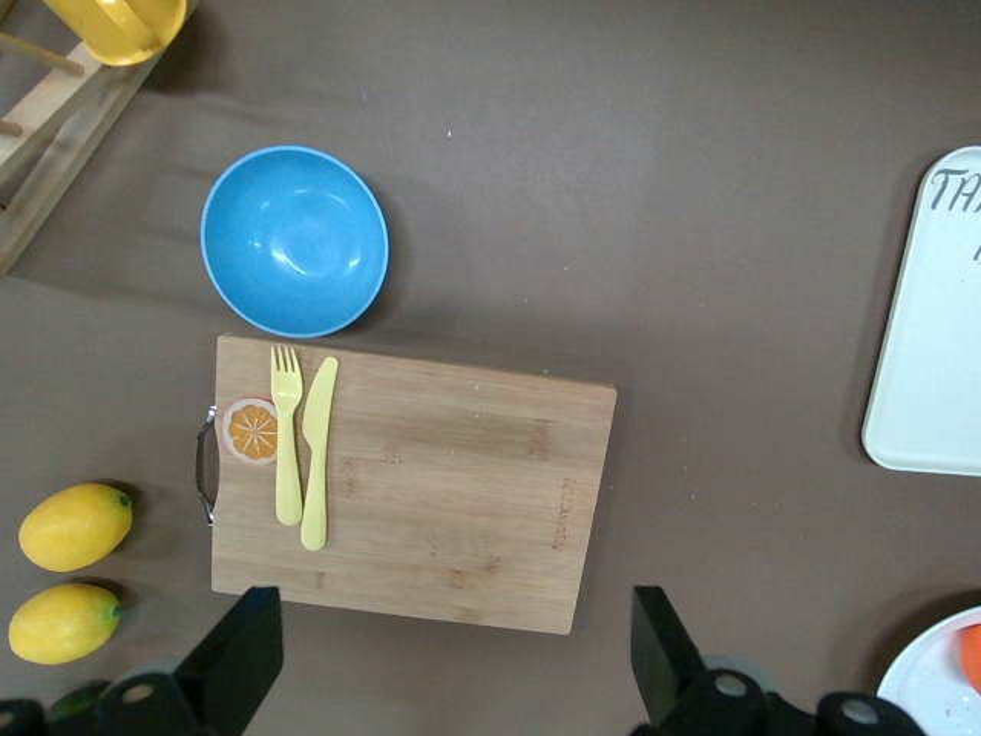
**I need the width of the orange at x=250, y=417. Tell me briefly.**
0.046 m or so.

**Distance, the orange at x=250, y=417 to the blue bowl at x=295, y=236? Tell me briefly.**
Close to 0.154 m.

**Hey, how wide's the blue bowl at x=295, y=236? Tell me briefly.**
About 0.132 m, judging by the image.

**Say which is more distant from the camera: the yellow mug at x=124, y=31 or the wooden cutting board at x=465, y=468. Tell me briefly.**
The wooden cutting board, it's more distant.

**Pick the nearer of the blue bowl at x=295, y=236 and the white plate at x=925, y=683. Tell me briefly.**
Pretty sure it's the blue bowl.

**Estimate the camera's range to the orange at x=250, y=417. Tell me briefly.**
Somewhere near 0.491 m.

